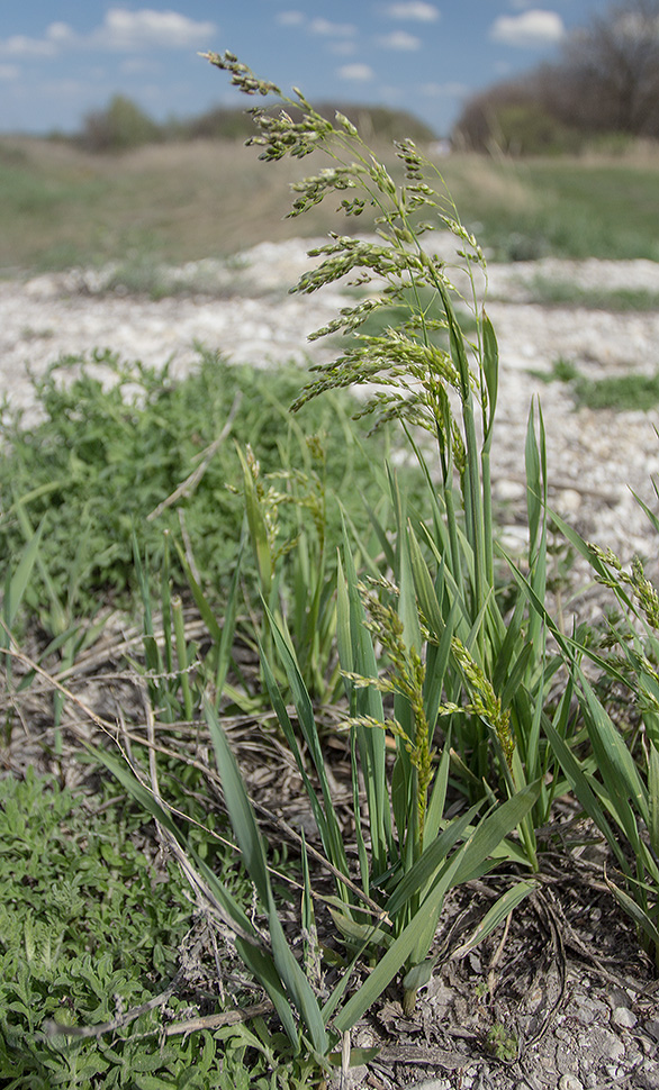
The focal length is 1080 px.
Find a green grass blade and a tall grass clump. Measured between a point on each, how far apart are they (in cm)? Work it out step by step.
Green grass blade: pixel (261, 881), depth ~ 46.8 cm
Tall grass clump: pixel (399, 611), depth ~ 50.3 cm
Offset across the image ~ 13.1 cm
Depth offset = 50.3 - 46.8 = 3.5 cm
Total distance = sqrt(offset across the image**2 + depth offset**2) = sqrt(13.1**2 + 3.5**2) = 13.6 cm
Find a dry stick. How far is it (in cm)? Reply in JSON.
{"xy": [201, 465], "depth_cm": 75.7}
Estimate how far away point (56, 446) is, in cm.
85.1
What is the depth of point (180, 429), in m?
0.829
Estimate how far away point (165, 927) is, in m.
0.543
